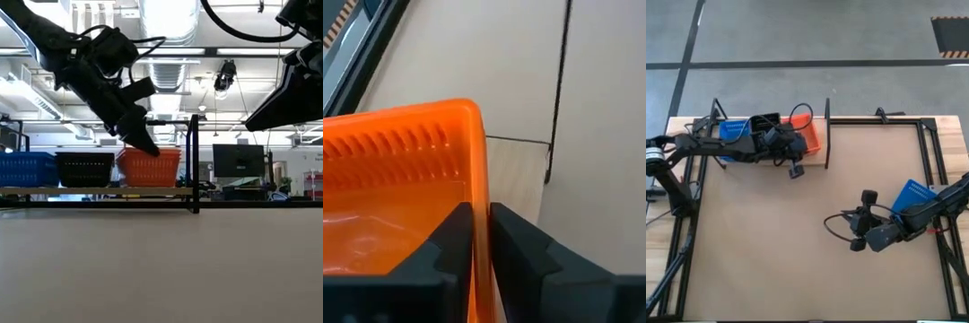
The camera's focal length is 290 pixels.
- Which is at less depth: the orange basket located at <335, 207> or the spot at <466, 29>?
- the orange basket located at <335, 207>
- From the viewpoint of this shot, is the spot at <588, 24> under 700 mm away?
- yes
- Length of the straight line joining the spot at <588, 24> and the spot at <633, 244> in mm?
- 217 mm
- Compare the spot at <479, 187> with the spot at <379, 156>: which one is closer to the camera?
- the spot at <479, 187>
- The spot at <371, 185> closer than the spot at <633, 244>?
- yes
